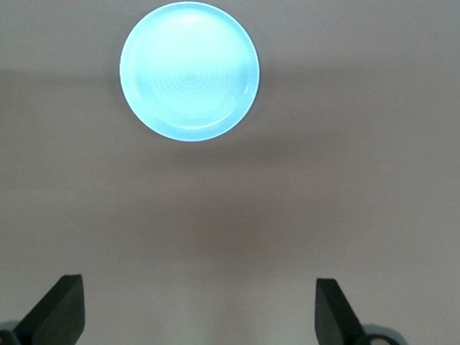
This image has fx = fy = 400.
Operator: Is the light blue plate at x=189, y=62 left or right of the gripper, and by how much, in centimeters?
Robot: 4.0 centimeters to the left or so.
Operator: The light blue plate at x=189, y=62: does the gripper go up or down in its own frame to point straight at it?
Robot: Move up.
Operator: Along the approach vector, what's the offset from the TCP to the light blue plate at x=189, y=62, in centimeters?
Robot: About 39.3 centimeters.
